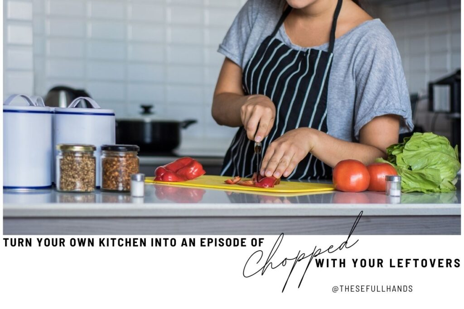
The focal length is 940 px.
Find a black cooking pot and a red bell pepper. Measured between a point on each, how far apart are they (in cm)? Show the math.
Black cooking pot: pixel (150, 132), depth: about 302.8 cm
Red bell pepper: pixel (179, 170), depth: about 201.6 cm
Difference in the image plane: about 18.4 cm
Depth difference = 302.8 - 201.6 = 101.2 cm
Distance = sqrt(difference in the image plane^2 + depth difference^2) = sqrt(18.4^2 + 101.2^2) = 102.9 cm
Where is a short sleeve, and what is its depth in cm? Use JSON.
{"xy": [380, 81], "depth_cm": 209.6}
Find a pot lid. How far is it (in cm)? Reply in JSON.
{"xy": [147, 116], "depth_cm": 303.5}
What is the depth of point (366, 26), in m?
2.158
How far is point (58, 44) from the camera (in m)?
3.313
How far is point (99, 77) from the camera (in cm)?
336.4
